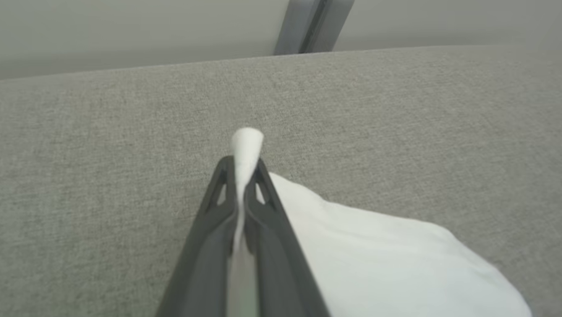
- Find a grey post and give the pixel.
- (321, 0)
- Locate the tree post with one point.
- I can't find the tree post in this picture.
